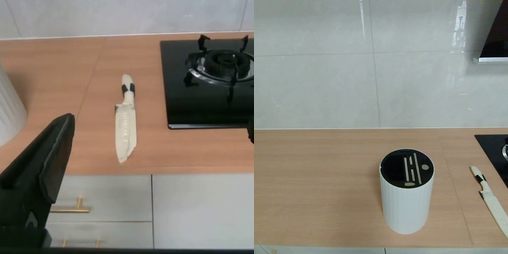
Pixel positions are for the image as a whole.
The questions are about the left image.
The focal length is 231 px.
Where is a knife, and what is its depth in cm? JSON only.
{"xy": [125, 127], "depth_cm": 43.6}
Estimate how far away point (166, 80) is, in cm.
54.5
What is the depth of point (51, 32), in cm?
80.5
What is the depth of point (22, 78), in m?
0.58
